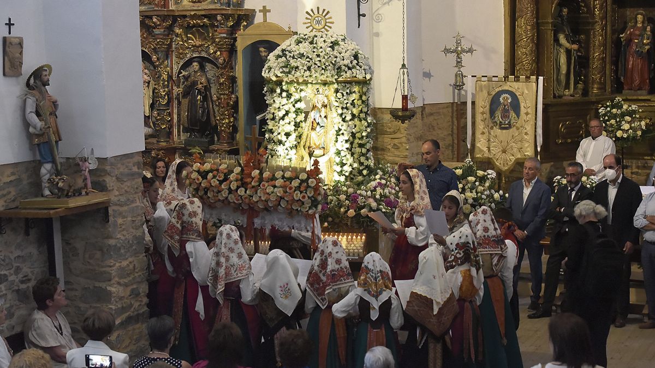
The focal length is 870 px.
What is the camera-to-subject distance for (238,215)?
877cm

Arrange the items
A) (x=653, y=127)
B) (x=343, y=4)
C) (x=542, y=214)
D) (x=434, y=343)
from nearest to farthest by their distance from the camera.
(x=434, y=343)
(x=542, y=214)
(x=343, y=4)
(x=653, y=127)

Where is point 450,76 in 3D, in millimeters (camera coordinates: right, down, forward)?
(2194, -1926, 15562)

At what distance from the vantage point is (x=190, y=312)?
7.67 metres

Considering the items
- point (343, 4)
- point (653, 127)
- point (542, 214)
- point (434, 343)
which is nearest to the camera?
point (434, 343)

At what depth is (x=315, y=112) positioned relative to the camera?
38.5 ft

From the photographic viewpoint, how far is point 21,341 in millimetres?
7211

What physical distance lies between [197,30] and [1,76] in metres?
7.00

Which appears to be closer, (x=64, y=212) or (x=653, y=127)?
(x=64, y=212)

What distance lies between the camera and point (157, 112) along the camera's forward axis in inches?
555

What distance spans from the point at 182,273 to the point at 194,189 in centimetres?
126

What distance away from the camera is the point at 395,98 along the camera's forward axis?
1412 cm

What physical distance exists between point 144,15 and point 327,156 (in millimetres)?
4179

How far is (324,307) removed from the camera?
6848 millimetres

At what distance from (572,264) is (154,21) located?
8656 millimetres

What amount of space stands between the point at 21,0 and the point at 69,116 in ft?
3.43

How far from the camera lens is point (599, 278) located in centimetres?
688

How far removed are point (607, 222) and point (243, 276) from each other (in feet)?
15.1

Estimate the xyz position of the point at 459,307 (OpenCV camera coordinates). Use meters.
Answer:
(1.04, 0.98, 6.89)

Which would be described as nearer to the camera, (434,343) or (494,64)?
(434,343)

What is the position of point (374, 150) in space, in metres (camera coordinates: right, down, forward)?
(0.78, -0.56, 14.47)

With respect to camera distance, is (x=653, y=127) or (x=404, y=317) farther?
(x=653, y=127)

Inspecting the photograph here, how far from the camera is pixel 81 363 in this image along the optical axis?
5352 mm
